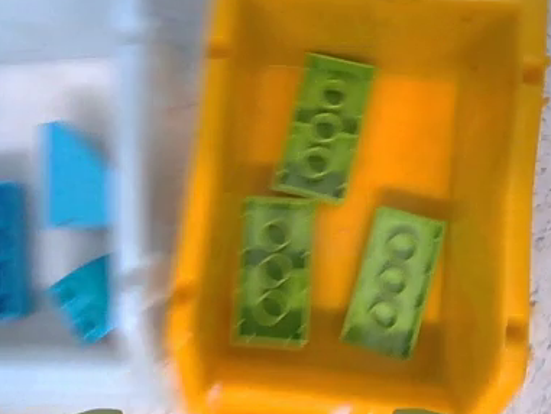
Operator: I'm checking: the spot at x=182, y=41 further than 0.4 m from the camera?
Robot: No.
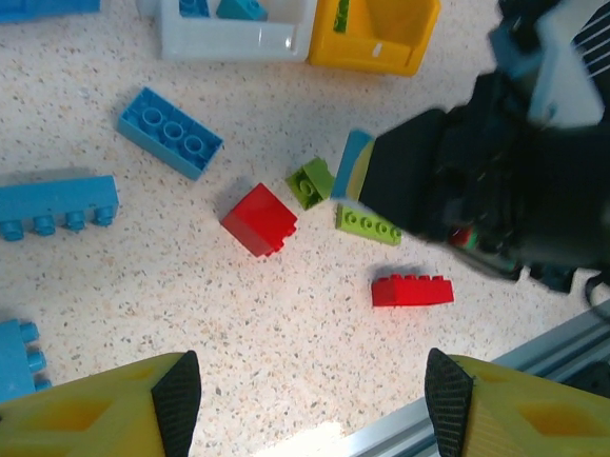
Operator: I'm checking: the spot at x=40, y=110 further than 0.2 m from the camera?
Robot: Yes.
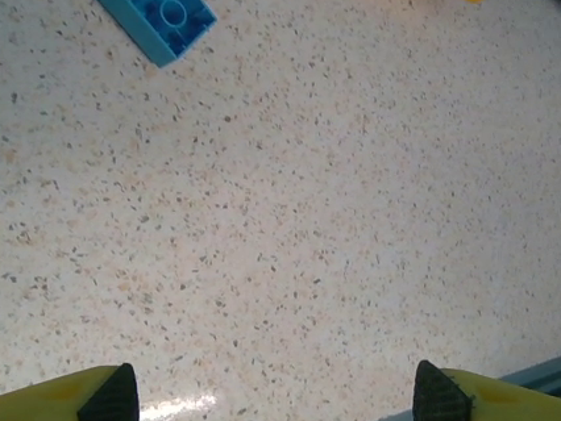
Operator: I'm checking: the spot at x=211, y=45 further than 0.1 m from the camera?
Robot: Yes.
